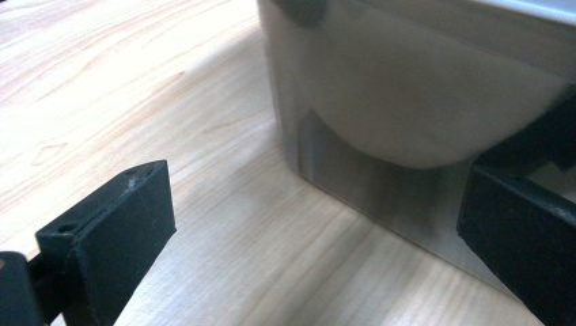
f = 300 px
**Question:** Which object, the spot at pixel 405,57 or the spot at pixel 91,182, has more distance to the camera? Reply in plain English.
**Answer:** The spot at pixel 91,182 sits farther back.

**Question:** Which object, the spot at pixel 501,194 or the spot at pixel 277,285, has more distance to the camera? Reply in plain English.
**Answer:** The spot at pixel 277,285 sits farther back.

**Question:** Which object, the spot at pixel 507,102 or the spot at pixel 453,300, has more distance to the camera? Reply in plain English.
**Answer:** The spot at pixel 453,300 sits farther back.

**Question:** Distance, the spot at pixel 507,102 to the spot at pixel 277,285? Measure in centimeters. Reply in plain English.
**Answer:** Close to 12.0 cm.

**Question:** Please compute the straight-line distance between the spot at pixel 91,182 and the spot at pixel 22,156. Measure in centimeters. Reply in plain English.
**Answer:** Somewhere around 5.2 cm.

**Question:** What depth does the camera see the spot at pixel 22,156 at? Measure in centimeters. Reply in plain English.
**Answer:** Roughly 18.1 cm.

